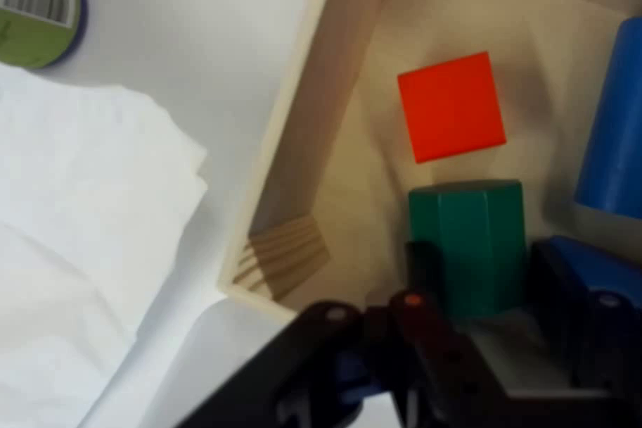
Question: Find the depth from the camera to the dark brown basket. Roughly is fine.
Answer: I don't see the dark brown basket anywhere in the frame.

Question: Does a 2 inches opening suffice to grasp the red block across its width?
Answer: yep

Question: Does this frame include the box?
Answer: yep

